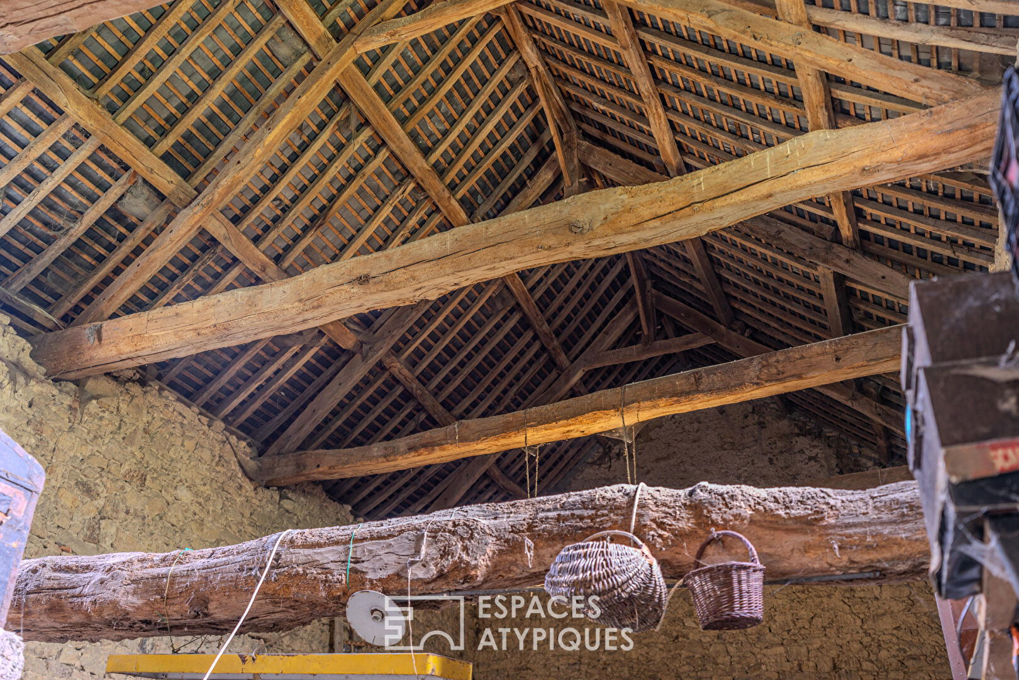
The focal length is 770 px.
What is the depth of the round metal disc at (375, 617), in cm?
268.8
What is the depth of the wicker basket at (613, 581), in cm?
221.3
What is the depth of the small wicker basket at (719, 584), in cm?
223.2
